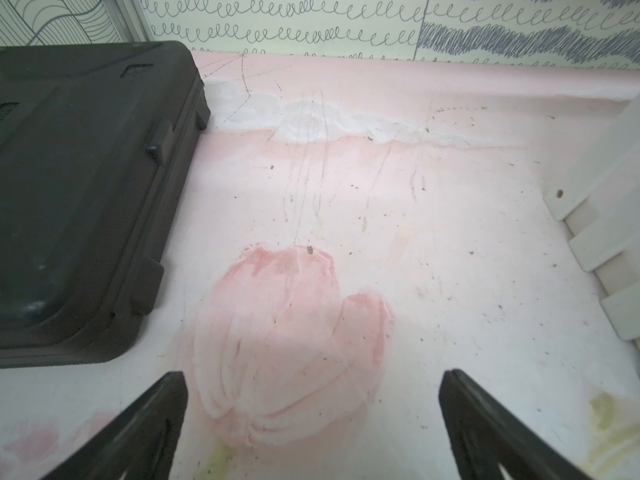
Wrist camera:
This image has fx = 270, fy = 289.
1. Report the depth value at pixel (109, 116).
1) 6in
2) 11in
1) 6in
2. Which object, pixel (98, 257) or pixel (375, 215), has more distance to the camera?
1) pixel (98, 257)
2) pixel (375, 215)
2) pixel (375, 215)
3. which is nearer, pixel (482, 203) or pixel (401, 371)
1) pixel (401, 371)
2) pixel (482, 203)
1) pixel (401, 371)
4. Looking at this photo, what's the depth of pixel (119, 214)?
1) 8in
2) 5in
2) 5in
